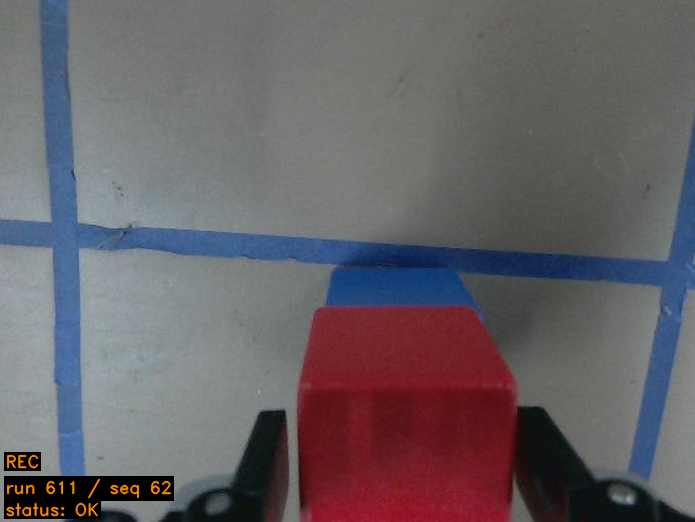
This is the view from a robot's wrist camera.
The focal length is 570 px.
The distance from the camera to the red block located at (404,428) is 12.9 cm.
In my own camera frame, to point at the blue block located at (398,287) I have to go up.
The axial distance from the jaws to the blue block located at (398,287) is 3.9 cm.
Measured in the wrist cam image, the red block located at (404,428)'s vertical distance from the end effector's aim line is 1.6 cm up.
